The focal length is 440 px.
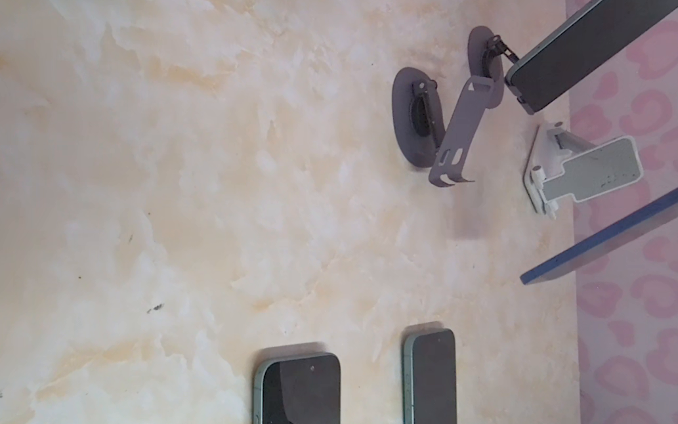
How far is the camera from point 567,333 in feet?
2.247

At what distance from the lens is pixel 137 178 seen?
216mm

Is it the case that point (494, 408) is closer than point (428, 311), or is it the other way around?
point (428, 311)

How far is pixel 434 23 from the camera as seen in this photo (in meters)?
0.472

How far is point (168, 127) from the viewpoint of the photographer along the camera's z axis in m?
0.234

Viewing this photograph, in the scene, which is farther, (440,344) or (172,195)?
(440,344)

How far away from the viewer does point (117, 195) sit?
207 millimetres

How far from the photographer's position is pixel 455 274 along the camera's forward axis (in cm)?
45.9

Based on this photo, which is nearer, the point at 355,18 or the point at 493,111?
the point at 355,18

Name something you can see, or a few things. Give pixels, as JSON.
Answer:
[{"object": "phone", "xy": [612, 230]}]

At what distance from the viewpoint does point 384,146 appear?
38.8 centimetres

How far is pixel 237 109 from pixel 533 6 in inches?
21.60

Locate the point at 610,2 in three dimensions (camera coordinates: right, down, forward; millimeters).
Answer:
(226, -165, 459)

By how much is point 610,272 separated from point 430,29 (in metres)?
0.504

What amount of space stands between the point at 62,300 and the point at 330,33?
0.261m

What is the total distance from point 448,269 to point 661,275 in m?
0.443

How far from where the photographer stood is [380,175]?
0.380m

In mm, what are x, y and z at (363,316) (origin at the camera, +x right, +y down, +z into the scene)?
(16, 76, 344)
